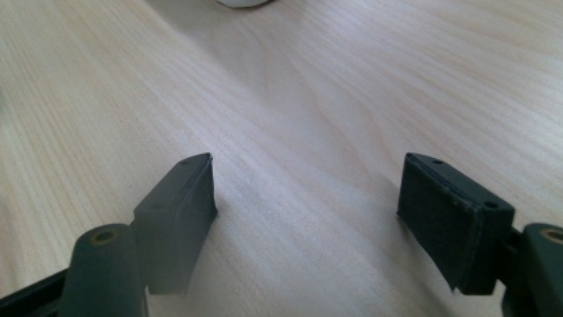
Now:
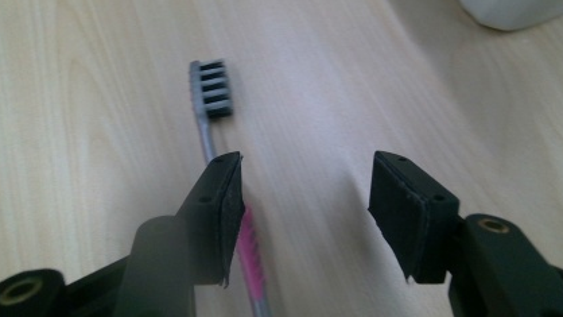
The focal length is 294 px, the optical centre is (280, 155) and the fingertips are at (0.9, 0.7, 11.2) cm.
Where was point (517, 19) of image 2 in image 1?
out of view
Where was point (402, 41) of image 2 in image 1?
[166, 32]
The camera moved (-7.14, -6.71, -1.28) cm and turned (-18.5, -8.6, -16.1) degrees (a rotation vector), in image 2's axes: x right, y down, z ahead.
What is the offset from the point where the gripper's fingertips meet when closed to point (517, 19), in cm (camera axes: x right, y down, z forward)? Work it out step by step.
Match in image 1: out of view, so can't triangulate
Depth by eye ≈ 13.0 cm
Right of the camera = (x - centre x) × depth / focal length = (517 - 280) × 13.0 / 294 = 10.5 cm
Down from the camera = (y - centre y) × depth / focal length = (19 - 155) × 13.0 / 294 = -6.0 cm
Offset = (right, down, depth) - fingertips = (10.5, -6.0, 13.0) - (0.9, 0.7, 11.2) = (9.6, -6.7, 1.8) cm
Would the fingertips close on that exact spot? no
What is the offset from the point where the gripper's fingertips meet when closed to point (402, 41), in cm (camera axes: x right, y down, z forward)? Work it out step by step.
Match in image 1: (166, 32)
Lens distortion: small
Corrected for the turn = (166, 32) rotated by (18.5, 8.6, 16.1) degrees = (254, -121)
Disparity in y = -121 - 41 = -162 px
Pixels from centre = -121 - 155 = -276 px
Depth = (focal length × move down - pixels from centre × move ahead) / disparity = (294 × (-6.71) - (-276) × (-1.28)) / (-162) = (-1972.74 - 353.28) / (-162) = -2326.02 / (-162) = 14.4 cm
Right of the camera = (x - centre x) × depth / focal length = (402 - 280) × 14.4 / 294 = 6.0 cm
Down from the camera = (y - centre y) × depth / focal length = (41 - 155) × 14.4 / 294 = -5.6 cm
Offset = (right, down, depth) - fingertips = (6.0, -5.6, 14.4) - (0.9, 0.7, 11.2) = (5.1, -6.3, 3.2) cm
Would the fingertips close on that exact spot? no
